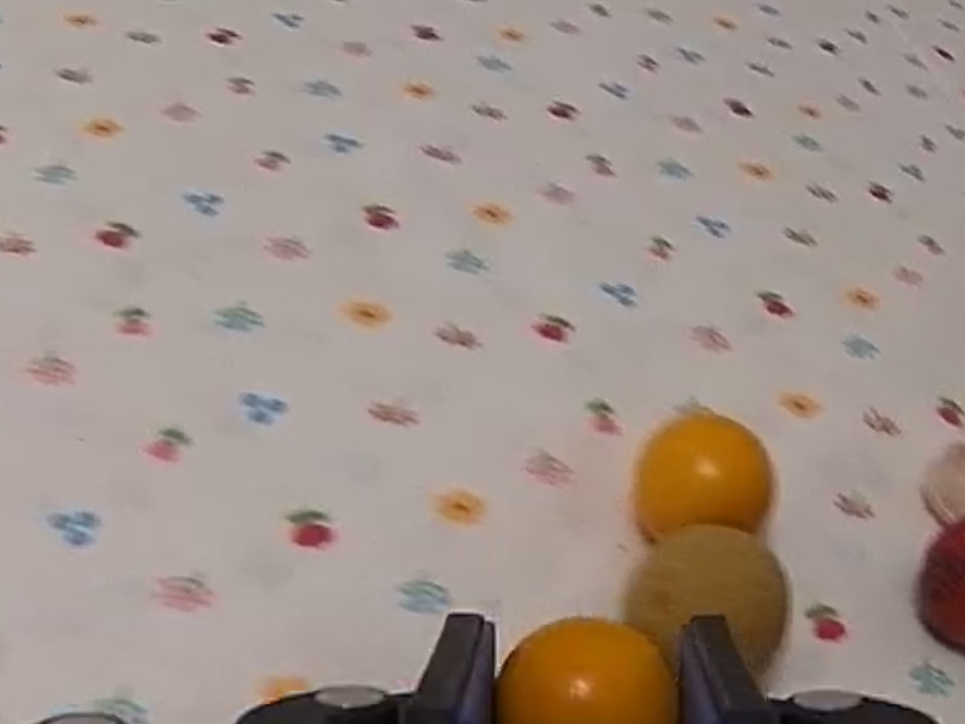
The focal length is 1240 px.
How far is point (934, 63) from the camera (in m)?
0.41
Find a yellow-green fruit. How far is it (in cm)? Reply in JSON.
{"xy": [704, 565], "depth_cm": 18.2}
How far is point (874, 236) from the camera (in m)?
0.31
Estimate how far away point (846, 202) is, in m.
0.32
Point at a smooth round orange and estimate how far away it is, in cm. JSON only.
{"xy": [585, 693], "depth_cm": 13.9}
